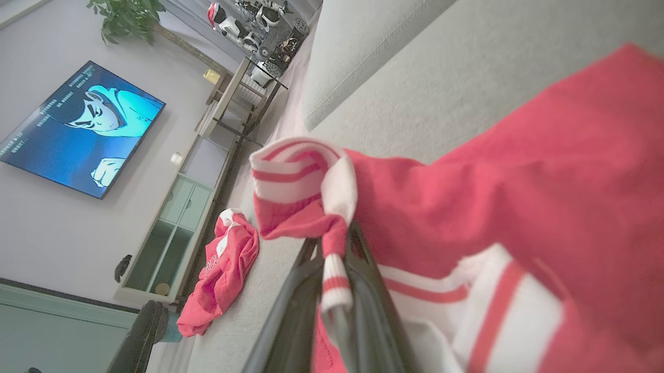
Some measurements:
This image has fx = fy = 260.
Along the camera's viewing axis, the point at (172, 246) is two hundred three centimetres out.
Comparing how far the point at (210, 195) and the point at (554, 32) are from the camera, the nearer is the point at (554, 32).
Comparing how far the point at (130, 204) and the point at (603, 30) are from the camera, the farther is the point at (130, 204).
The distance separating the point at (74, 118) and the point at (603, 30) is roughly three hundred six centimetres.
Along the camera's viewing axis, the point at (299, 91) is two hundred fourteen centimetres out.
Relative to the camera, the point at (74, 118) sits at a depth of two hundred four centimetres.
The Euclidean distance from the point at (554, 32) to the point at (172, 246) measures two hundred thirty-nine centimetres.
